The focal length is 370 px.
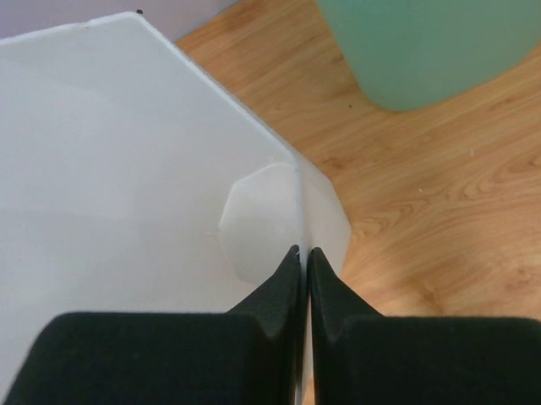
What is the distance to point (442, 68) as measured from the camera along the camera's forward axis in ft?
0.890

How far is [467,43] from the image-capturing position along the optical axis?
238 mm

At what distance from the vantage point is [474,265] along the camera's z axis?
354 millimetres

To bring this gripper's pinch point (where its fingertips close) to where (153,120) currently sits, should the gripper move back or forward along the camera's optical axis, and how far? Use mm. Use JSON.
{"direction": "forward", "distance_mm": 54}

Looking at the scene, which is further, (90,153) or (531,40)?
(531,40)

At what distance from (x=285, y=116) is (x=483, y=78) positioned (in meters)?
0.214

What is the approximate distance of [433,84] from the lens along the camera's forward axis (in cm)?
30.8

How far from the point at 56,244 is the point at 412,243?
0.316 meters

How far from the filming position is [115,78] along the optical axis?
17.5cm

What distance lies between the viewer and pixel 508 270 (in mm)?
343

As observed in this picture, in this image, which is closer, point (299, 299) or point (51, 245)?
point (299, 299)

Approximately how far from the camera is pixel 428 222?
1.221 ft

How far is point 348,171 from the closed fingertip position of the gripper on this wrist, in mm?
273

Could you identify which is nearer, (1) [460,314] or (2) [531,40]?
(2) [531,40]

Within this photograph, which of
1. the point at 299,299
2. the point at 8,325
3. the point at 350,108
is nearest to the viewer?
the point at 299,299

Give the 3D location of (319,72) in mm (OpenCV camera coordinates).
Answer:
(58, -152, 422)

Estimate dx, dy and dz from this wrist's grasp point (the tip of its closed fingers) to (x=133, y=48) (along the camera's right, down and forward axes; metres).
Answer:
(-0.071, -0.085, 0.011)

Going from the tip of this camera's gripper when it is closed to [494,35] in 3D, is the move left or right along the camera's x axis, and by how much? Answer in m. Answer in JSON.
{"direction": "right", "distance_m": 0.143}

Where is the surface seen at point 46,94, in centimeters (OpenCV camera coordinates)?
(-10.2, -4.9, 17.6)

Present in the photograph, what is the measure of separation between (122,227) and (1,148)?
0.253 feet

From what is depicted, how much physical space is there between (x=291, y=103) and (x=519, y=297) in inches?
12.69

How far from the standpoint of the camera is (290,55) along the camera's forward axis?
0.436 metres

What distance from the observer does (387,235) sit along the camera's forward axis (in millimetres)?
387

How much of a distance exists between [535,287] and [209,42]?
18.40 inches

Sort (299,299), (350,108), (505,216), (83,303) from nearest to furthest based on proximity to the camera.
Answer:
(299,299)
(83,303)
(505,216)
(350,108)

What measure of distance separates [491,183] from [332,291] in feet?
1.102

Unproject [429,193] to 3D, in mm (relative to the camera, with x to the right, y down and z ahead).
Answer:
(169, -9, 373)
